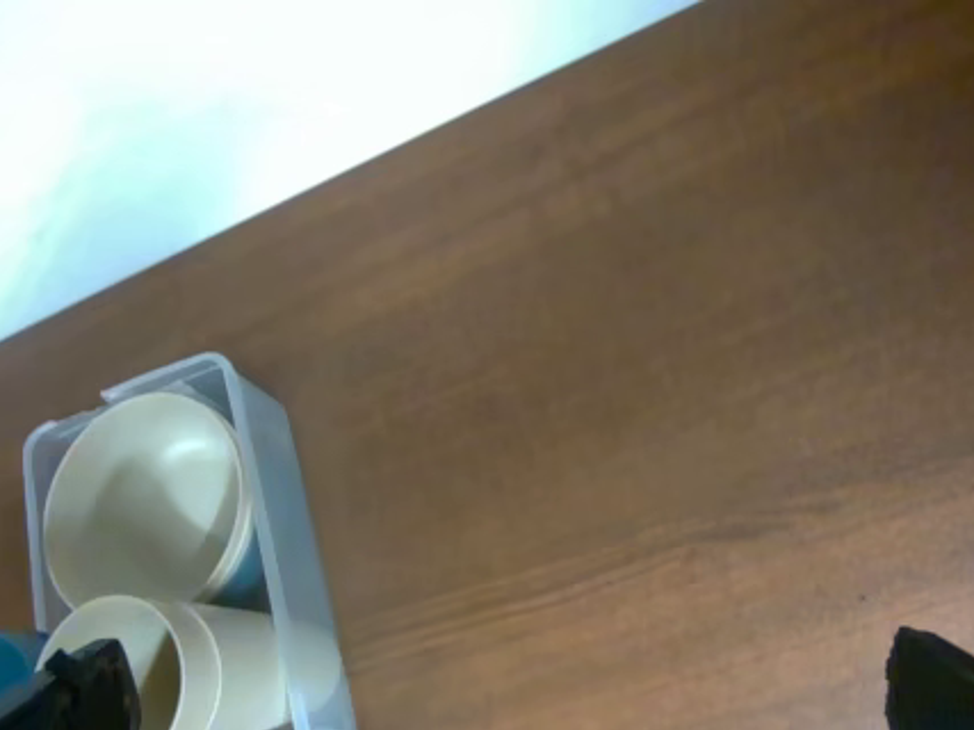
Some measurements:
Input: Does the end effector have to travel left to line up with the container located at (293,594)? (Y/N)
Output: Y.
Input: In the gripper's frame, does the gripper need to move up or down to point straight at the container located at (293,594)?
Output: Down.
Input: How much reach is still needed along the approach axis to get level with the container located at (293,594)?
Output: 328 millimetres.
